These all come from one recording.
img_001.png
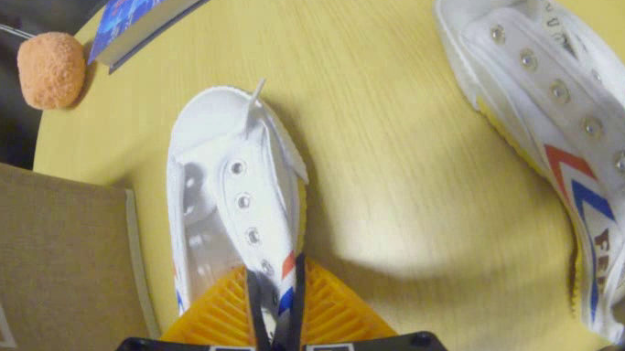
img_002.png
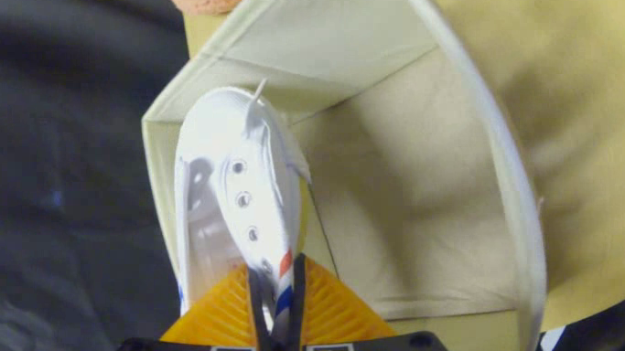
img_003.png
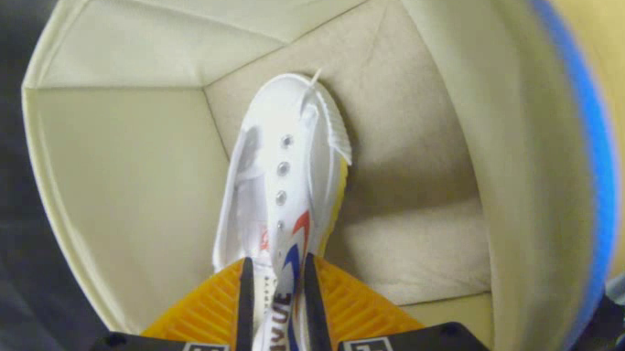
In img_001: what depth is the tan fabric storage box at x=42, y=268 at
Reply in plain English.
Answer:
Looking through the camera, the tan fabric storage box at x=42, y=268 is about 5.4 inches away.
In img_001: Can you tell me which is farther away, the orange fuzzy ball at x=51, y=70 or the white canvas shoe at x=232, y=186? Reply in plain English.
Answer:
Seen from the camera, of the orange fuzzy ball at x=51, y=70 and the white canvas shoe at x=232, y=186 the further one is the orange fuzzy ball.
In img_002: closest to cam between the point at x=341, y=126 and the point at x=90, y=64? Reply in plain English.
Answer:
The nearer to the camera, of the point at x=341, y=126 and the point at x=90, y=64, is the point at x=341, y=126.
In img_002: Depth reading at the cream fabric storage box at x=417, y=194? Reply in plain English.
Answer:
The distance between the camera and the cream fabric storage box at x=417, y=194 comes out to 10.1 inches.
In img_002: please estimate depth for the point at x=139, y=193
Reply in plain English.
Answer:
The estimated depth of the point at x=139, y=193 from the camera is 19.1 inches.
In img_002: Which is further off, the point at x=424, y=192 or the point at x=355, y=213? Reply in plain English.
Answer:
Out of the point at x=424, y=192 and the point at x=355, y=213, the one further from the camera is the point at x=355, y=213.
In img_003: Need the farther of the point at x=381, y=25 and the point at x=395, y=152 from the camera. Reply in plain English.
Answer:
When the point at x=381, y=25 and the point at x=395, y=152 are compared by camera distance, the farther is the point at x=395, y=152.
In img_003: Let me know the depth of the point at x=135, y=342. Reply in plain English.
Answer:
The point at x=135, y=342 sits 2.5 inches from the camera.
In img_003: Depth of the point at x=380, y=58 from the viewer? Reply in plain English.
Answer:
Seen from the camera, the point at x=380, y=58 lies at a depth of 7.0 inches.
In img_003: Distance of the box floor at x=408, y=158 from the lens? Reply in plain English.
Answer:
The box floor at x=408, y=158 is at a depth of 7.6 inches.
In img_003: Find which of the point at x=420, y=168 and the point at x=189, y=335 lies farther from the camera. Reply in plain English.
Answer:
Seen from the camera, of the point at x=420, y=168 and the point at x=189, y=335 the further one is the point at x=420, y=168.
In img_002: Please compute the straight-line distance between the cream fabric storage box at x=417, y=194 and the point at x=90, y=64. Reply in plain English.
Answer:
The distance from the cream fabric storage box at x=417, y=194 to the point at x=90, y=64 is 23.4 inches.
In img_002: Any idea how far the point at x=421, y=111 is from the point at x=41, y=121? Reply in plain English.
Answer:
The estimated distance from the point at x=41, y=121 to the point at x=421, y=111 is 22.5 inches.
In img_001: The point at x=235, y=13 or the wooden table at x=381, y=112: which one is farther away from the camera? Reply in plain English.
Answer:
Measured from the camera, the farther of the point at x=235, y=13 and the wooden table at x=381, y=112 is the point at x=235, y=13.
